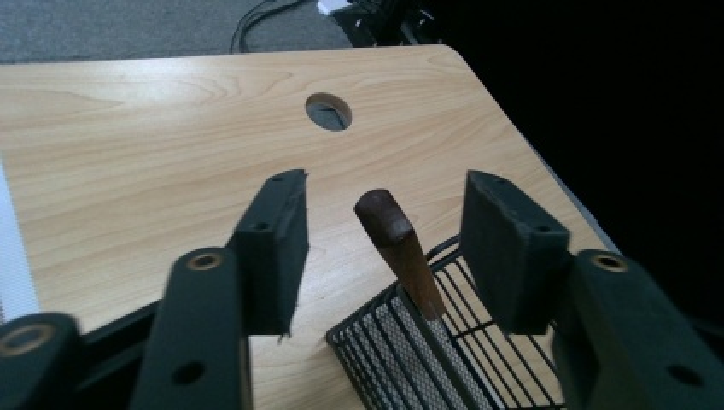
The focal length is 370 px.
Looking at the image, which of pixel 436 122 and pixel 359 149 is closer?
pixel 359 149

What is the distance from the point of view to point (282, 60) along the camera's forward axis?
1.268 ft

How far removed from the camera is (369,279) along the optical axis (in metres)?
0.296

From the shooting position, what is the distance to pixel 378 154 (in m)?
0.369

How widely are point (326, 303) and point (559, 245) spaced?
0.716 ft

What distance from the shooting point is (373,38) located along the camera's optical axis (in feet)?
5.429

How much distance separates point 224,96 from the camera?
1.100 feet

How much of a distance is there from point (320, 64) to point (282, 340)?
11.49 inches

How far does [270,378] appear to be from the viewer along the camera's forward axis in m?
0.235

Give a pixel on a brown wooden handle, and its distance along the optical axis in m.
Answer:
(398, 257), 0.095 m

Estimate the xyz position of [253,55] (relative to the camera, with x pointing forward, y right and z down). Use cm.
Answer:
(37.5, -11.0, -15.2)

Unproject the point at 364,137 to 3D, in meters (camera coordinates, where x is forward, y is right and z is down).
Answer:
(0.374, 0.002, -0.068)

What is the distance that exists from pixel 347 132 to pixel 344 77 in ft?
0.260

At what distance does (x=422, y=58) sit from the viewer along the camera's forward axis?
19.13 inches

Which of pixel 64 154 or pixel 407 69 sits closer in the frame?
pixel 64 154

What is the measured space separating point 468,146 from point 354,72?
0.511 feet

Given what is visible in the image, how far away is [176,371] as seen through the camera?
0.049 m
